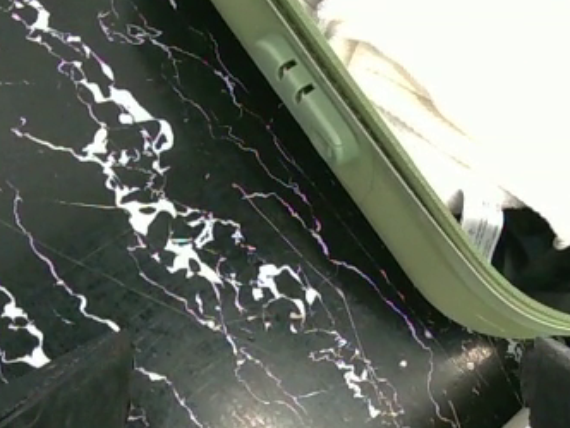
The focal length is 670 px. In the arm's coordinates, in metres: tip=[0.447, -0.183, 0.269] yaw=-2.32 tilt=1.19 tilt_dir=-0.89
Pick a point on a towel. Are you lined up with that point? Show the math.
Towel: pixel (515, 78)
Where the gripper would land if it went straight down: (187, 423)
Offset right in the picture ≈ 0.174 m
Offset up in the picture ≈ 0.207 m
Picture right, in the arm's axes = (cos(yaw), sin(yaw)) = (cos(-2.32), sin(-2.32)) = (-0.681, -0.732)
Picture up, in the arm's axes = (-sin(yaw), cos(yaw)) = (0.732, -0.681)
Move = offset right × picture right + offset up × picture up = 0.174 × (-0.681, -0.732) + 0.207 × (0.732, -0.681) = (0.033, -0.268) m
New position = tip + move = (0.447, -0.183) + (0.033, -0.268) = (0.480, -0.451) m
Length of the move = √(0.033² + (-0.268)²) = 0.270 m
Lined up (within 0.02 m)? 0.270 ≥ 0.02, so no
